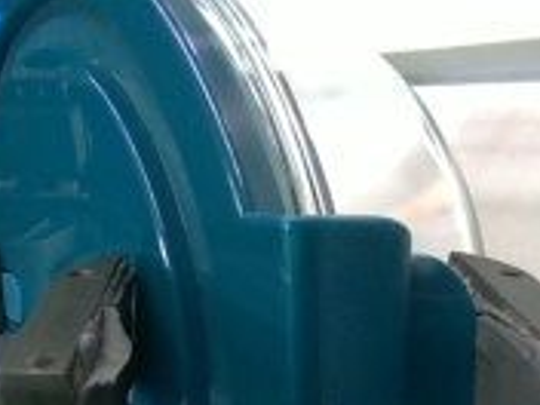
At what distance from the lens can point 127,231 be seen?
0.099 meters

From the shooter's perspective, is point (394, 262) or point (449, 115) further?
point (449, 115)

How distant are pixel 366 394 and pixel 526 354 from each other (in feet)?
0.063

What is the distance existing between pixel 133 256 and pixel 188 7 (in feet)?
0.117

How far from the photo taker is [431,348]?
85mm

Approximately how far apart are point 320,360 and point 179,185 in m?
0.031

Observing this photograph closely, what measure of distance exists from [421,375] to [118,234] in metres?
0.050

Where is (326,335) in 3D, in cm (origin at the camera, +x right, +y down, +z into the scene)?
(0.6, 1.5, 7.2)

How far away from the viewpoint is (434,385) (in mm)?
85

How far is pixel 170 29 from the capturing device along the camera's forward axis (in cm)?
8.8

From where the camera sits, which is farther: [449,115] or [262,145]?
[449,115]

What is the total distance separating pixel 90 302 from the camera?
0.081 metres

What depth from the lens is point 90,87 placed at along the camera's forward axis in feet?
0.361

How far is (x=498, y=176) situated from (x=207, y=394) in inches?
12.52

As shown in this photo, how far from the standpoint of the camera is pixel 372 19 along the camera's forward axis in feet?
1.819

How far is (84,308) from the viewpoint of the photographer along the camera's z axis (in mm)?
79

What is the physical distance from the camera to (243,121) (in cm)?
8.3

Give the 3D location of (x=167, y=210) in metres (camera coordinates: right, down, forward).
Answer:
(-0.014, 0.001, 0.089)

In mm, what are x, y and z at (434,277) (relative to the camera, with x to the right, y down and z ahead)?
(21, 10, 88)
